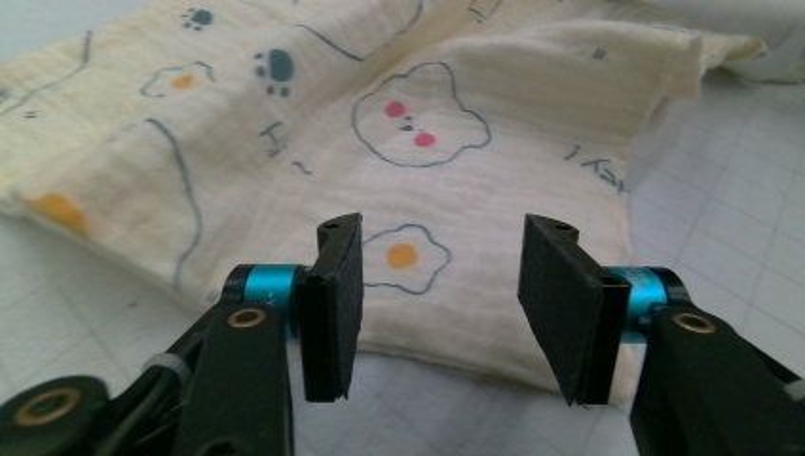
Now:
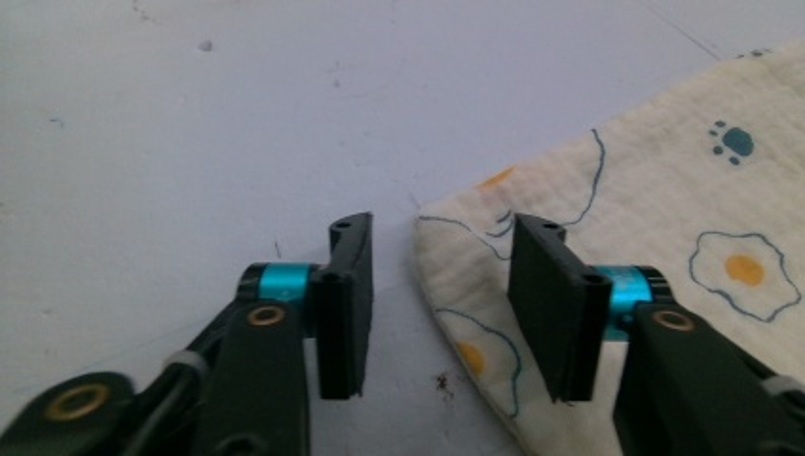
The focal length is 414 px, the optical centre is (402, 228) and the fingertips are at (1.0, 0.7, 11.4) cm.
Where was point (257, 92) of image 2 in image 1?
out of view
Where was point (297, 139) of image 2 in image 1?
out of view
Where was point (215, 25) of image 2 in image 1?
out of view
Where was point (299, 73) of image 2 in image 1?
out of view
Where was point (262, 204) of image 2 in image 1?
out of view
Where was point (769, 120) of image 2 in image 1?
[307, 45]
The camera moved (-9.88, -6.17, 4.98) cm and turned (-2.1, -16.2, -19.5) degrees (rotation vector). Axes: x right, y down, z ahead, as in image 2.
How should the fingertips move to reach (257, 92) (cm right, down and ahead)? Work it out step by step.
Same point in image 1: out of view, so can't triangulate
Estimated depth ≈ 15.3 cm
Right of the camera = (x − centre x) × depth ÷ focal length = (257 − 402) × 15.3 ÷ 414 = -5.4 cm
Down from the camera = (y − centre y) × depth ÷ focal length = (92 − 228) × 15.3 ÷ 414 = -5.0 cm
Offset = (right, down, depth) − fingertips = (-5.4, -5.0, 15.3) − (1.0, 0.7, 11.4) = (-6.4, -5.7, 3.9) cm
Between the fingers? no
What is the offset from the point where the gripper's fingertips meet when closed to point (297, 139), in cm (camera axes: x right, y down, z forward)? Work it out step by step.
Same point in image 1: out of view, so can't triangulate
Estimated depth ≈ 14.1 cm
Right of the camera = (x − centre x) × depth ÷ focal length = (297 − 402) × 14.1 ÷ 414 = -3.6 cm
Down from the camera = (y − centre y) × depth ÷ focal length = (139 − 228) × 14.1 ÷ 414 = -3.0 cm
Offset = (right, down, depth) − fingertips = (-3.6, -3.0, 14.1) − (1.0, 0.7, 11.4) = (-4.6, -3.7, 2.7) cm
Between the fingers? no
